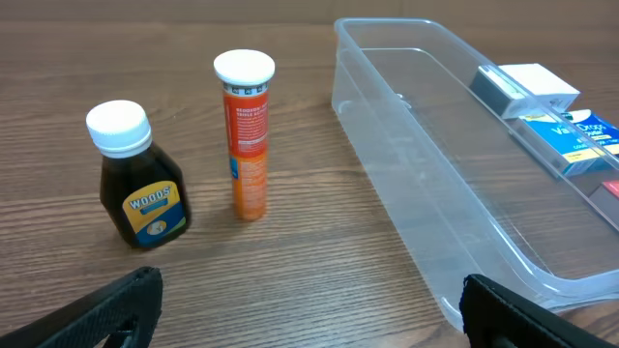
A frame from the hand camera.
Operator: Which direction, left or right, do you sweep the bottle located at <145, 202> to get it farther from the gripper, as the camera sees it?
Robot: Left.
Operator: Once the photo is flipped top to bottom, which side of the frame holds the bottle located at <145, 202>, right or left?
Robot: Left.
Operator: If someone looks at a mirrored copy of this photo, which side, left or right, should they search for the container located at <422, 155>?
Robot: Left.
